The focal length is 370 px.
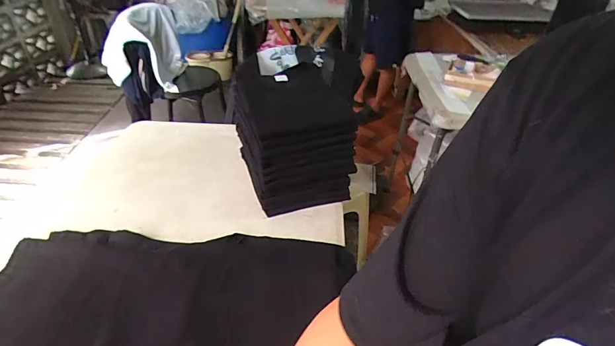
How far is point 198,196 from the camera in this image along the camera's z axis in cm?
84.2

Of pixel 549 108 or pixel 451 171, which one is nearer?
pixel 549 108

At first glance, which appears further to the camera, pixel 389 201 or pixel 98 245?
pixel 389 201

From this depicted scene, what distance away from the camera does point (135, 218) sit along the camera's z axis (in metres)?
0.781

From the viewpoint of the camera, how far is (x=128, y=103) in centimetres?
191.9

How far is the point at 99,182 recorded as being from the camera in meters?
0.901

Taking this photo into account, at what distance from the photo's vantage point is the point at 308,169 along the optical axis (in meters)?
0.749

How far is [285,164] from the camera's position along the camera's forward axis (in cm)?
72.2

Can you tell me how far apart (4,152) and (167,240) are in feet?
7.438

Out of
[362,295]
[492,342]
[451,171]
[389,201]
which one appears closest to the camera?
[492,342]

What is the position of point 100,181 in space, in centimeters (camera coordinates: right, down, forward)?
(-50.1, 2.2, 90.3)

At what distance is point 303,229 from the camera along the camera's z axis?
75.9 centimetres

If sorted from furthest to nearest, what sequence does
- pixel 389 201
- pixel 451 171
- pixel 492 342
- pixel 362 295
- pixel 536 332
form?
1. pixel 389 201
2. pixel 362 295
3. pixel 451 171
4. pixel 492 342
5. pixel 536 332

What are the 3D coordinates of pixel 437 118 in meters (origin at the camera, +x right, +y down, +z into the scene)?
(0.420, -0.176, 1.207)

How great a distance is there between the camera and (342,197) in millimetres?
833

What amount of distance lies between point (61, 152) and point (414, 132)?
201.6 cm

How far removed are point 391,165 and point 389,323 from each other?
6.658ft

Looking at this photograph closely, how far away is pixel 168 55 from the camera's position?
7.157 feet

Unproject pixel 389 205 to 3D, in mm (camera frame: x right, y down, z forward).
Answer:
(445, 173, 2018)

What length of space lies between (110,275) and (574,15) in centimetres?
176.9

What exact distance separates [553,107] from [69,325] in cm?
64.8

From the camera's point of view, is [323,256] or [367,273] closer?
[367,273]

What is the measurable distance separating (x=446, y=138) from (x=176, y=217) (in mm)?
1182
